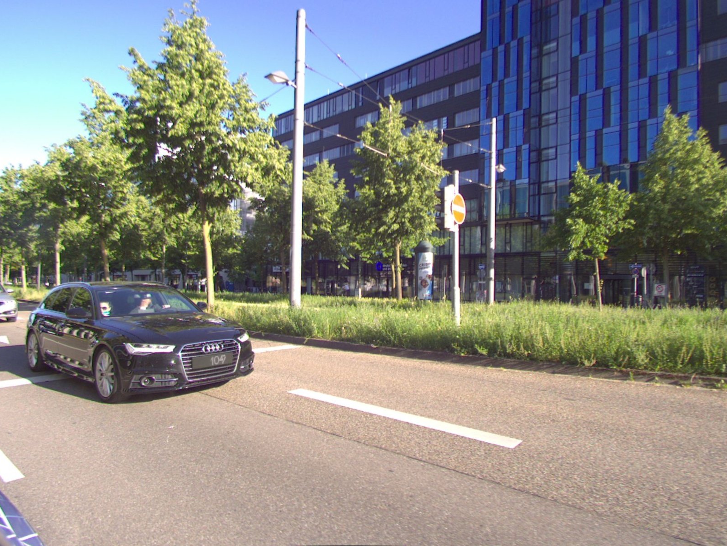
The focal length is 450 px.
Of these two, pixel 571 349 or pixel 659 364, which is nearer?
pixel 659 364

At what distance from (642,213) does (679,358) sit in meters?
21.5

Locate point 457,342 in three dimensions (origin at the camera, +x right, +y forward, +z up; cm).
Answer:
(170, 828, -123)

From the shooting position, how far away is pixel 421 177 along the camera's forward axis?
2308cm

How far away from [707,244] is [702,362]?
2206 cm

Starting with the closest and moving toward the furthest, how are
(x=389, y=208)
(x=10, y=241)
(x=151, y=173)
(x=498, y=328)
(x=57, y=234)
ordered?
1. (x=498, y=328)
2. (x=151, y=173)
3. (x=389, y=208)
4. (x=57, y=234)
5. (x=10, y=241)

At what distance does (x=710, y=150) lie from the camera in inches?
943

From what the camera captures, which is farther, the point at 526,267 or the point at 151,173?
the point at 526,267

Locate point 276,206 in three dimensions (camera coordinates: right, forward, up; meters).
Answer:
(-6.43, 33.36, 4.76)

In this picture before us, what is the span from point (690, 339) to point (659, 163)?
2353 cm

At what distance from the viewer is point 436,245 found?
130ft

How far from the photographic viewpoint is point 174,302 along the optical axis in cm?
750

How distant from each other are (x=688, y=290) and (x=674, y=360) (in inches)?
1641

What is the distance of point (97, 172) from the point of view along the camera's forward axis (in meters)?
20.9

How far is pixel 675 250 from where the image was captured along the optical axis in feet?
90.7

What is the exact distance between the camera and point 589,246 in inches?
670

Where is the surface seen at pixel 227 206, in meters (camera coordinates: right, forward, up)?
(-4.91, 16.29, 2.34)

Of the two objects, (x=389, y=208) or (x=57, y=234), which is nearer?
(x=389, y=208)

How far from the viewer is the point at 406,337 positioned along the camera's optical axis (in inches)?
354

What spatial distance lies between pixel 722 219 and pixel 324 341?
2586 cm

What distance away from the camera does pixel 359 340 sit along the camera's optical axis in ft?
31.5

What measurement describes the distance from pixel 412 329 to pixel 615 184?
12098 mm

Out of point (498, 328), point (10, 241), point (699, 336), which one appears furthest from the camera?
point (10, 241)
